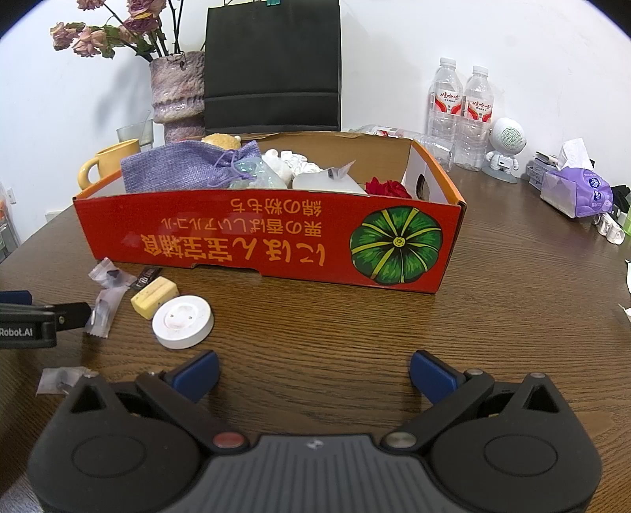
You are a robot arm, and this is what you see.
[request] Please verify whether the lens is less than 1 m from the point at <99, 121>.
[reply] Yes
[request] how far away is the point at <204, 361> from the camera in this shot
In metres, please. Digits only.
[reply] 0.117
[request] If I'm looking through this camera, how far away is the point at <345, 94> in metres? Digits only.
[reply] 0.508
